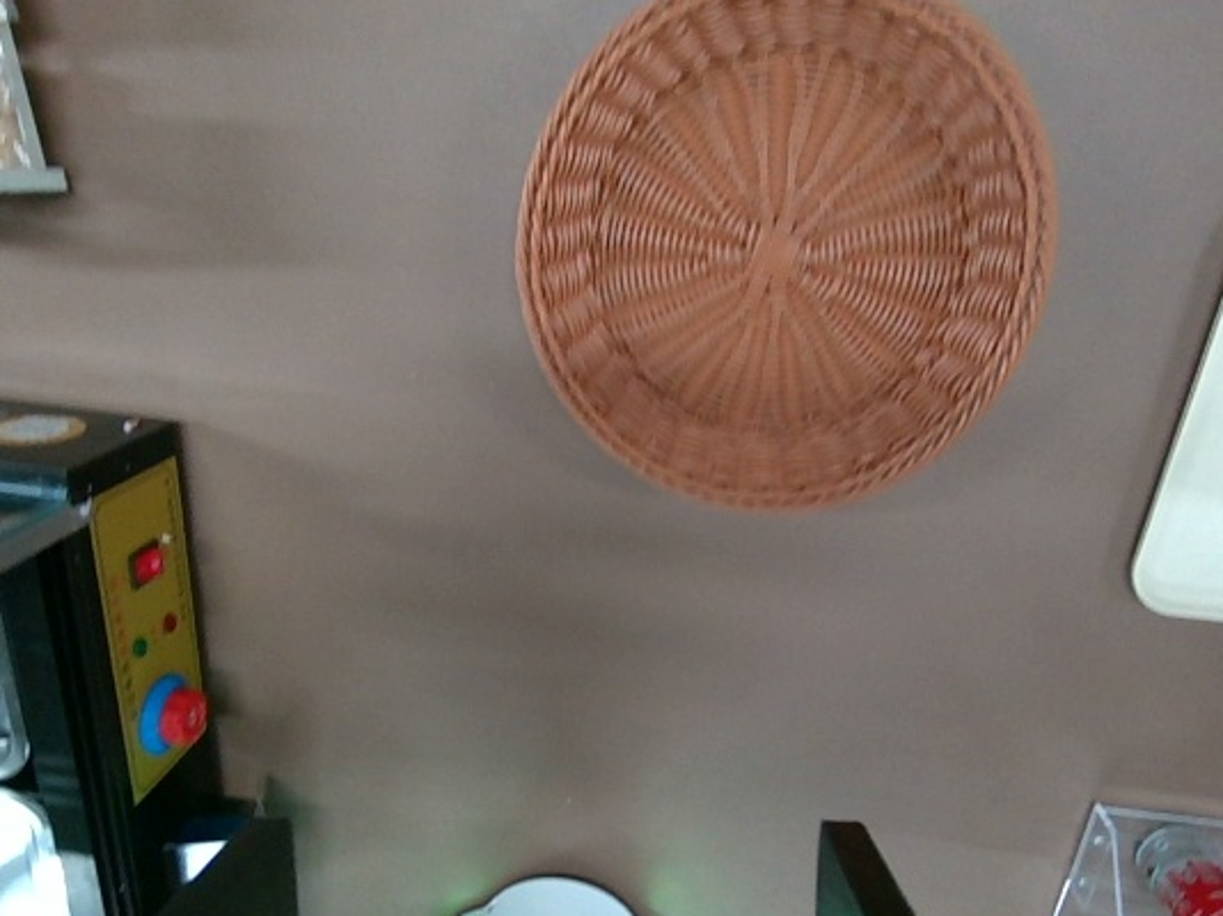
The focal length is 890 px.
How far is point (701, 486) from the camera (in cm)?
54.7
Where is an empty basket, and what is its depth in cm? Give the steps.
Location: (786, 239)
Edges: (516, 248), (1054, 248)
Apparent size = 1054 − 516 = 538 px
Actual size ≈ 29.2 cm
Depth = focal length × actual size ÷ apparent size = 890 × 29.2 ÷ 538 = 48.3 cm
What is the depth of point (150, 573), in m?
0.61
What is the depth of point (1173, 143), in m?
0.50
